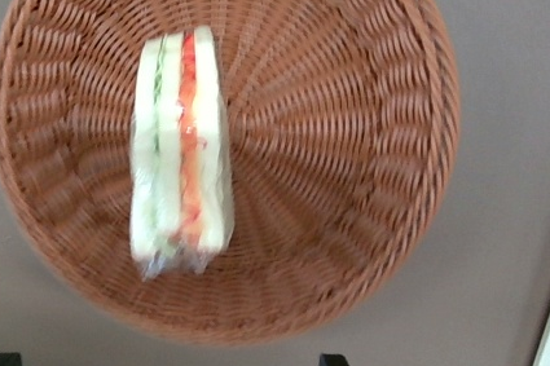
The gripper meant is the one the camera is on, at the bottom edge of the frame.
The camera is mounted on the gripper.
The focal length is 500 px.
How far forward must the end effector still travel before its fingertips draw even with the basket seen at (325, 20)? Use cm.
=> 19.3 cm.
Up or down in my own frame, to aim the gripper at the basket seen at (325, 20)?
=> Move up.
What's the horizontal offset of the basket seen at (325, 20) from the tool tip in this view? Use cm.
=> Approximately 8.8 cm right.
